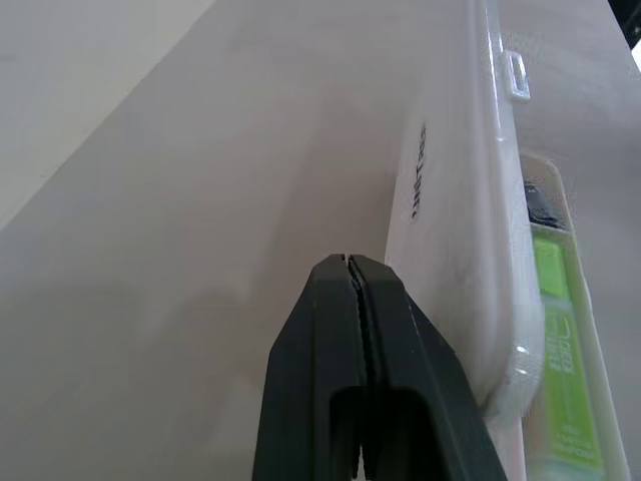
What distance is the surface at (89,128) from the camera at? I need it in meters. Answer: 0.222 m
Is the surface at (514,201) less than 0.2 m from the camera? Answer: Yep
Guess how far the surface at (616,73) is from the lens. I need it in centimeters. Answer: 31.6 cm
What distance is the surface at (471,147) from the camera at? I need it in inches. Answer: 4.0 in
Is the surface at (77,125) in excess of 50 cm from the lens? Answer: Nope
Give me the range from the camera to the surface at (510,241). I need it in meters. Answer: 0.079 m
